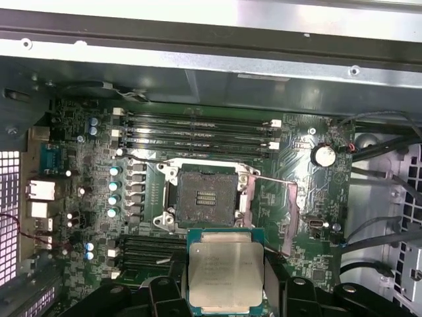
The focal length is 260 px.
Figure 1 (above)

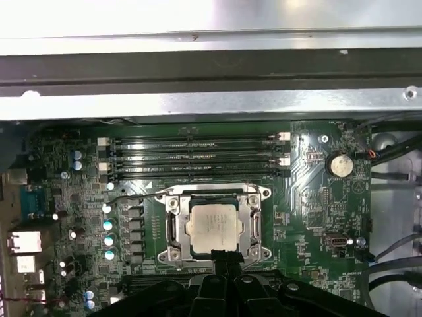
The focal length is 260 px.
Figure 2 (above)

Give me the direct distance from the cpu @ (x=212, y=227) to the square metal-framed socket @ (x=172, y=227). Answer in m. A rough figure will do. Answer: 0.04
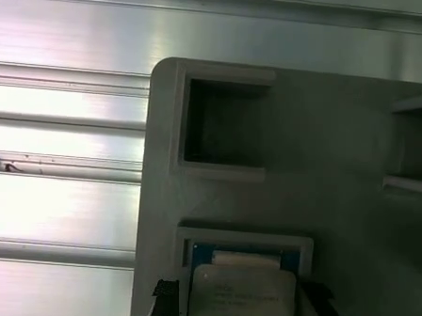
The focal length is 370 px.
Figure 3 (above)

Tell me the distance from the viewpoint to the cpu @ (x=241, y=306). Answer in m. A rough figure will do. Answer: 0.15
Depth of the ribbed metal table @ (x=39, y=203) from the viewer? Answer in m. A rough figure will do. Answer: 0.17
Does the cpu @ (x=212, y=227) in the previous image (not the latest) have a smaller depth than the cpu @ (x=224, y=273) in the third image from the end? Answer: no
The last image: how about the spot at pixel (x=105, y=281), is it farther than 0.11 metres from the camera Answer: yes
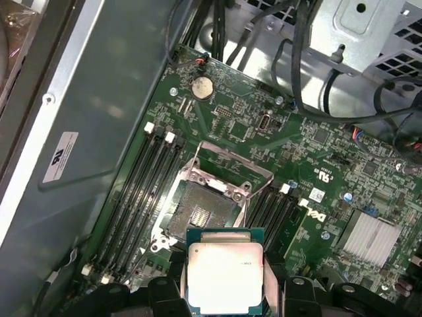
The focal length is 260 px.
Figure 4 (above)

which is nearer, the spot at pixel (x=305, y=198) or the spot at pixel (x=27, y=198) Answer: spot at pixel (x=27, y=198)
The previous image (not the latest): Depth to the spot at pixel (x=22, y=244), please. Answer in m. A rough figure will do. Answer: 0.17
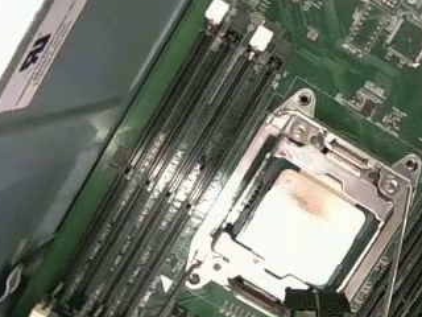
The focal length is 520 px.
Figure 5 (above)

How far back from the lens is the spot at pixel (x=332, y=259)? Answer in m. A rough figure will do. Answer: 0.23
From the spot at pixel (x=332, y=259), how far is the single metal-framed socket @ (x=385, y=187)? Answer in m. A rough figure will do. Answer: 0.04
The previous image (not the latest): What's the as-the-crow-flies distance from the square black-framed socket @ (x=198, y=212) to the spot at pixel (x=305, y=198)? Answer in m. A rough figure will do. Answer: 0.11
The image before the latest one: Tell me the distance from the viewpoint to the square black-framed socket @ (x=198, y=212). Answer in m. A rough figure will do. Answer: 0.26
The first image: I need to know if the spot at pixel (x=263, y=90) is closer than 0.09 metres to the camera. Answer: no
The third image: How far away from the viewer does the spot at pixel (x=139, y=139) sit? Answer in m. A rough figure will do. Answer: 0.17
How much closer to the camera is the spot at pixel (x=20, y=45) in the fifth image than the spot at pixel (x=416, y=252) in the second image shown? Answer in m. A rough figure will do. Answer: 0.18
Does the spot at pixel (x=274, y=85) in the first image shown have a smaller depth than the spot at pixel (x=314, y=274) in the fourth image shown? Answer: yes
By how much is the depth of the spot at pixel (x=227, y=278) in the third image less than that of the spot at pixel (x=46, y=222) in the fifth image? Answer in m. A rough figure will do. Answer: 0.09
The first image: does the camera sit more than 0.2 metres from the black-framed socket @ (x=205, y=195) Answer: yes
